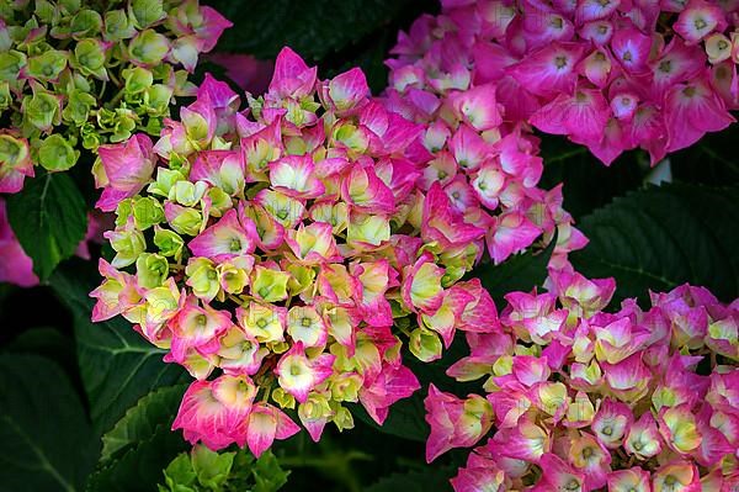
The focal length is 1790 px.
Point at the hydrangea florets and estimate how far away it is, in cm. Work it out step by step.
Pixel: (287, 255)
Endpoints: (136, 137), (416, 381)
Span in pixels = √((416 - 136)² + (381 - 137)²) = 371 px
Physical span ≈ 14.1 cm
Depth = focal length · physical span / span in pixels = 1790 · 14.1 / 371 = 68.0 cm
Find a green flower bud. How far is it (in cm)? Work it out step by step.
Pixel: (41, 110)
Endpoints: (33, 91), (51, 127)
Span in pixels = √((51 - 33)² + (127 - 91)²) = 40 px
Physical span ≈ 1.6 cm
Depth = focal length · physical span / span in pixels = 1790 · 1.6 / 40 = 71.6 cm
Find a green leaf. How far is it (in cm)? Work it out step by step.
Pixel: (110, 352)
Endpoints: (65, 265), (136, 402)
Span in pixels = √((136 - 65)² + (402 - 265)²) = 154 px
Physical span ≈ 7.3 cm
Depth = focal length · physical span / span in pixels = 1790 · 7.3 / 154 = 84.9 cm
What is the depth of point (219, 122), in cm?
71.9
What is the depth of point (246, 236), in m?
0.67
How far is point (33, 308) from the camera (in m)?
1.05
